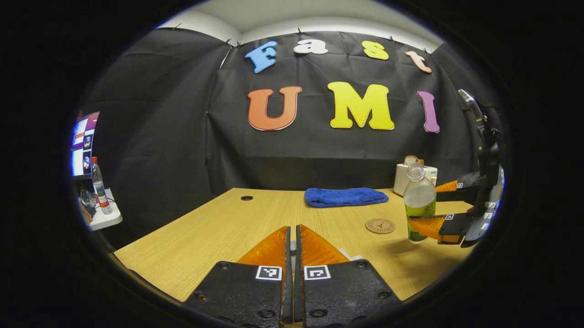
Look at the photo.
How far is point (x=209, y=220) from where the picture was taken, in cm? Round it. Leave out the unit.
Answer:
36
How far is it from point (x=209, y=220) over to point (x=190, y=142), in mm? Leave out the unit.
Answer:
569
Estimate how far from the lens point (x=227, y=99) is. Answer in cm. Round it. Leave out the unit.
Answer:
75
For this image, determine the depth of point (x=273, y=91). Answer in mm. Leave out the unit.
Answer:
734
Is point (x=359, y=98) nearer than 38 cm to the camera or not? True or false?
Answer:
false
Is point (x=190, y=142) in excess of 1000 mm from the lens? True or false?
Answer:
false
